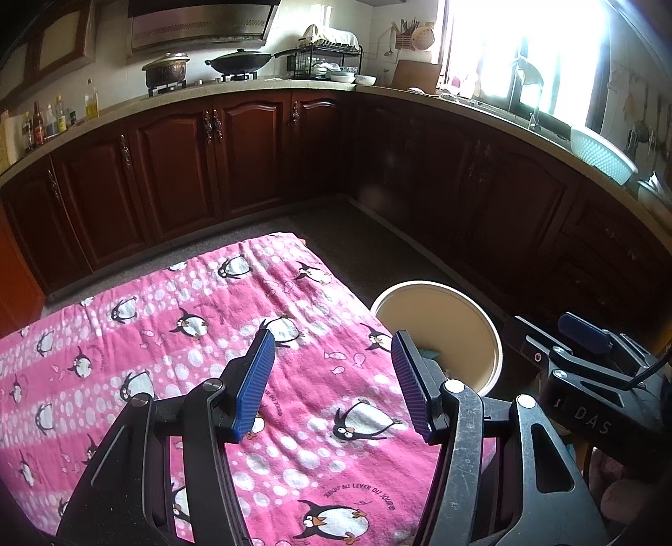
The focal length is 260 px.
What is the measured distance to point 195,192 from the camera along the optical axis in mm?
1085

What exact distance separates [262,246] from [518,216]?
0.923 m

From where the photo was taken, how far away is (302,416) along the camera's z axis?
0.733 ft

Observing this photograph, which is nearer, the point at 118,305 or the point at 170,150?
the point at 118,305

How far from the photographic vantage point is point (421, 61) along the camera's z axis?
4.088 feet

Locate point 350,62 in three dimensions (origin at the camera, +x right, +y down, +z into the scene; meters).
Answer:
(0.134, -1.581, 1.441)

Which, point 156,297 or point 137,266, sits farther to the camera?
point 137,266

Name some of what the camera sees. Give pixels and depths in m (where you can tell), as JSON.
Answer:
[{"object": "pink penguin cloth", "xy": [176, 336], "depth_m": 0.276}, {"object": "cream bin", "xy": [441, 323]}]

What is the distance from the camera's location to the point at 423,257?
1306 mm

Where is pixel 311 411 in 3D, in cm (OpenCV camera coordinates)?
(-2.1, 13.3, 22.8)

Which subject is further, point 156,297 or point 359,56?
point 359,56

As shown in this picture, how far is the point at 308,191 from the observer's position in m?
1.500

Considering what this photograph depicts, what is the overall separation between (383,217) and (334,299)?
1205mm

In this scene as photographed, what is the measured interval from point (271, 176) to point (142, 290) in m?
1.113

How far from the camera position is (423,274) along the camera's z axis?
1.210m

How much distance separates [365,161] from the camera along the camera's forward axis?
137.6 cm

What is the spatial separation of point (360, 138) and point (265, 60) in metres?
0.712

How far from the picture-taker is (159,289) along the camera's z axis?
1.071 feet
